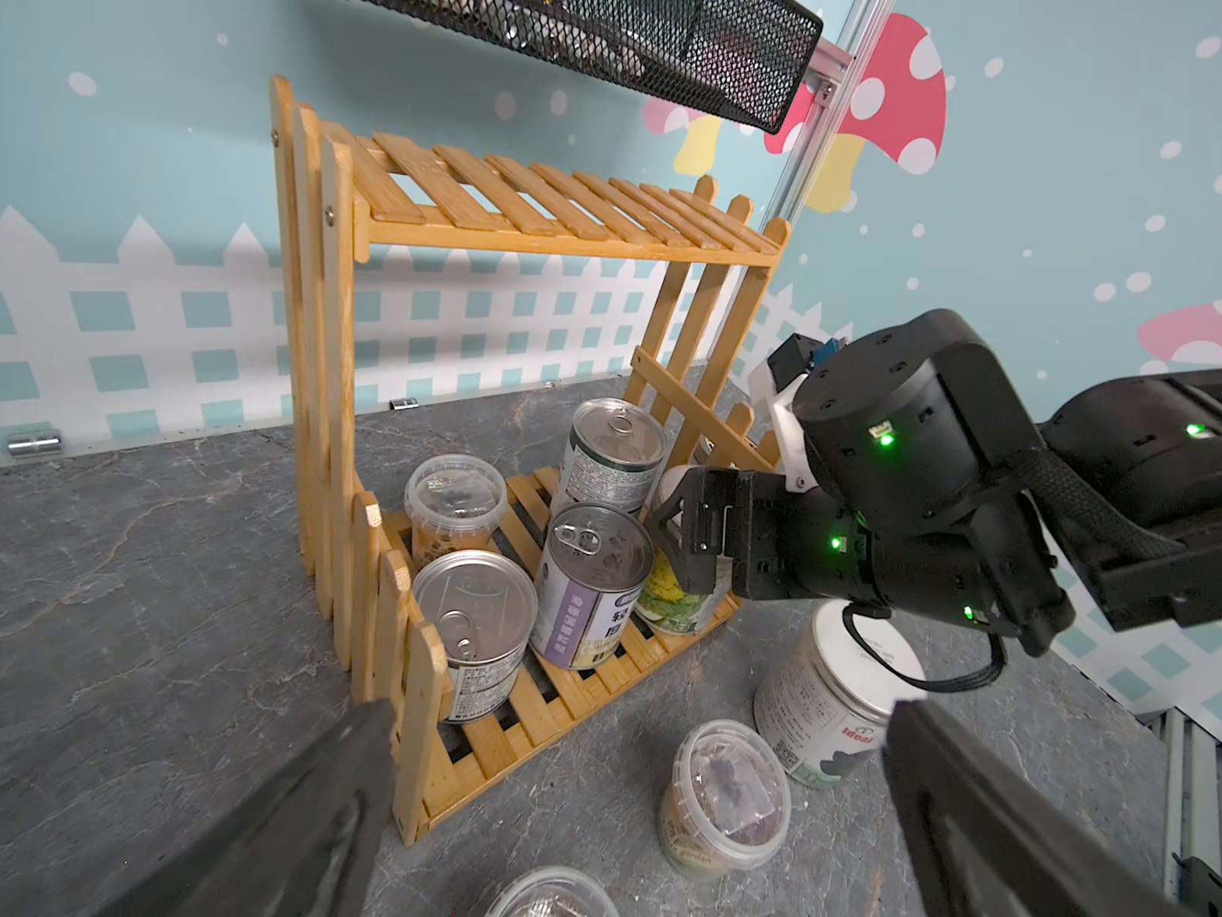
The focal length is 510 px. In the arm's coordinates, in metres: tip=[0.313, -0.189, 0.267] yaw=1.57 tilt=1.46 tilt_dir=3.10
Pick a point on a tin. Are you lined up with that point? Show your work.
Tin: at (599, 545)
Where the gripper would land if it went straight down: below the picture
Error right in the picture ≈ 0.020 m
Error up in the picture ≈ 0.199 m
Picture right, in the arm's axes = (cos(yaw), sin(yaw)) = (cos(1.57), sin(1.57)) = (0.001, 1.000)
Picture up, in the arm's axes = (-sin(yaw), cos(yaw)) = (-1.000, 0.001)
Move = error right · picture right + error up · picture up = 0.020 · (0.001, 1.000) + 0.199 · (-1.000, 0.001) = (-0.199, 0.020) m
Goal = tip + move = (0.313, -0.189) + (-0.199, 0.020) = (0.114, -0.169) m
Length of the move = √((-0.199)² + 0.020²) = 0.200 m
Lined up (within 0.02 m)? 0.200 ≥ 0.02, so no
